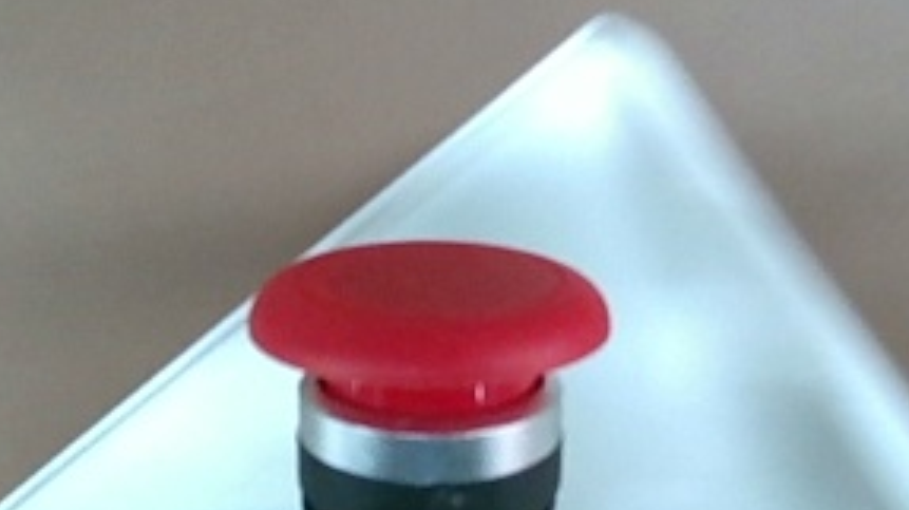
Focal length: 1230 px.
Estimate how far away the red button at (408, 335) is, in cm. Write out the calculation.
Physical size ≈ 3.8 cm
Opposite edges: (254, 335), (606, 335)
Size in pixels = 606 − 254 = 352 px
Depth = focal length × physical size / size in pixels = 1230 × 3.8 / 352 = 13.3 cm
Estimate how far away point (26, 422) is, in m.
0.406
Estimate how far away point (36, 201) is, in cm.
38.5
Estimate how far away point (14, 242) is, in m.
0.390
